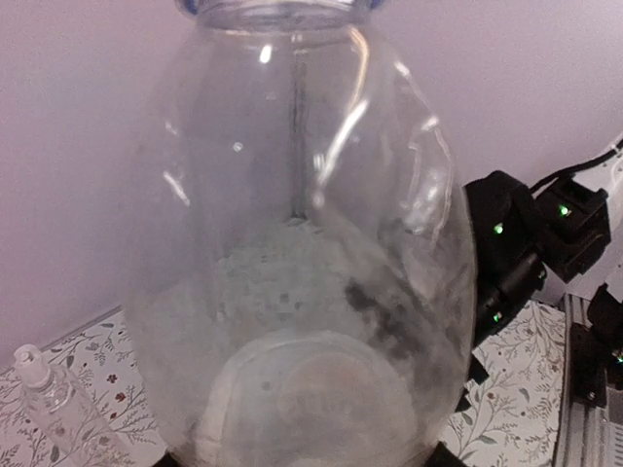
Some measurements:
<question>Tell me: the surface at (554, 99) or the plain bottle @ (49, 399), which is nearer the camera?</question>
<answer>the plain bottle @ (49, 399)</answer>
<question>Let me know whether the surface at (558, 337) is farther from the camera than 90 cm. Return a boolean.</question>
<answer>false</answer>
